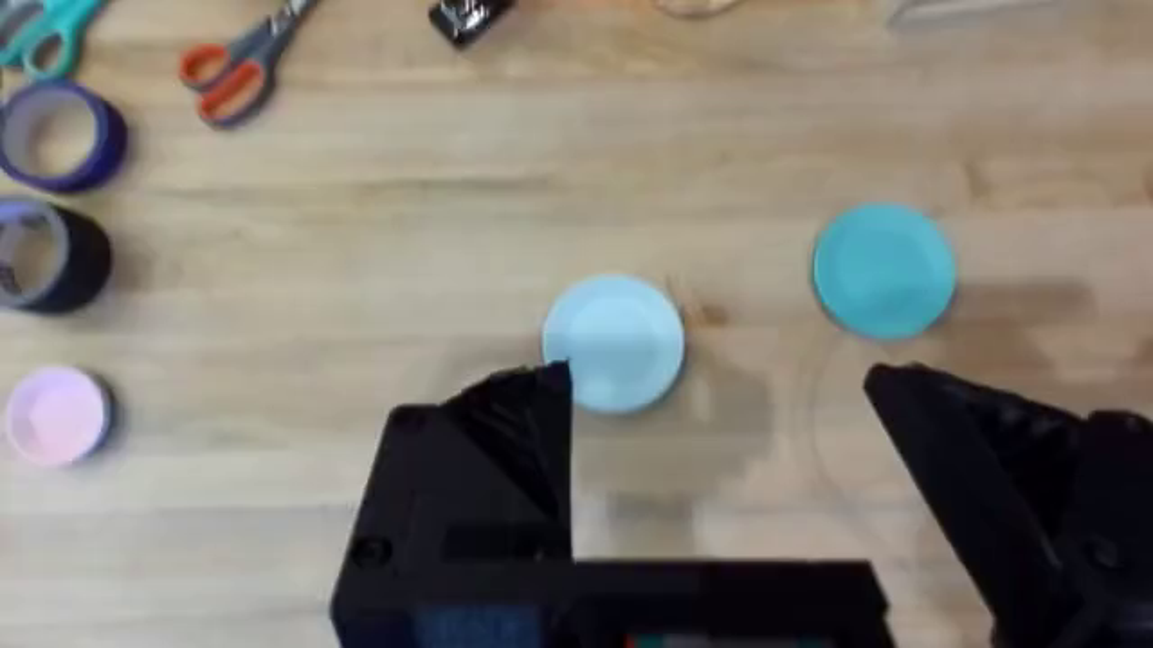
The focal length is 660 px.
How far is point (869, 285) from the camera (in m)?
0.541
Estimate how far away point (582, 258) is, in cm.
55.2
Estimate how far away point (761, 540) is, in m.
0.527
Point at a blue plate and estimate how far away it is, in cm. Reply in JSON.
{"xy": [615, 330], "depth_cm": 54.1}
